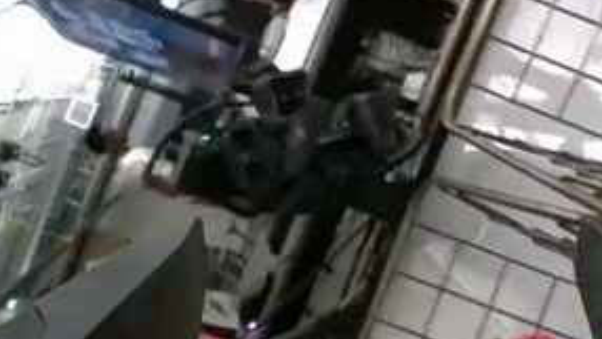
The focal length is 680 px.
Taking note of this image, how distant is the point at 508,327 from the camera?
0.487 meters

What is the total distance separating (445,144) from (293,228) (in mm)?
521

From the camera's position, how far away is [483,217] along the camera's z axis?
59.7 cm

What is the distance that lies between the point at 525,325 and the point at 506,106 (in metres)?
0.242

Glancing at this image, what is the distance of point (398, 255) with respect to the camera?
2.568ft

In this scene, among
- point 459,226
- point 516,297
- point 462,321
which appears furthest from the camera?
point 459,226

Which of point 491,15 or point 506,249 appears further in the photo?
point 491,15

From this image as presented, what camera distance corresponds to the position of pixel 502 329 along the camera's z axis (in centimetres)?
49.6

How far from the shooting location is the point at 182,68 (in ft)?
4.693

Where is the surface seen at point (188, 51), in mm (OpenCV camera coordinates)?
(-216, -229, 1323)

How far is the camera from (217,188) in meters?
0.671

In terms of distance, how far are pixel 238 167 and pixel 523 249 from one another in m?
0.241

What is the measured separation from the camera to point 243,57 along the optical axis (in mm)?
1248

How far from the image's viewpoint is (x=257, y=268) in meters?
1.351

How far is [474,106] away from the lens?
28.40 inches

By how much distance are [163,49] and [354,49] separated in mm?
411

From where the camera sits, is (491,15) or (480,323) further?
(491,15)

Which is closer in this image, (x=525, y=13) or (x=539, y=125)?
(x=539, y=125)

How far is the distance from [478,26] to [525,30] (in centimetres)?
14.4

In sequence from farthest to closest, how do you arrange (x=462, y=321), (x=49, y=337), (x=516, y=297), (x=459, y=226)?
(x=459, y=226) > (x=462, y=321) > (x=516, y=297) > (x=49, y=337)

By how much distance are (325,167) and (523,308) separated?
9.66 inches

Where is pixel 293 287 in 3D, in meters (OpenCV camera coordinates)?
(-0.011, 0.205, 1.210)

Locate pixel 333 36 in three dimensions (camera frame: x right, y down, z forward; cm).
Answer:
(5.9, -23.4, 119.3)
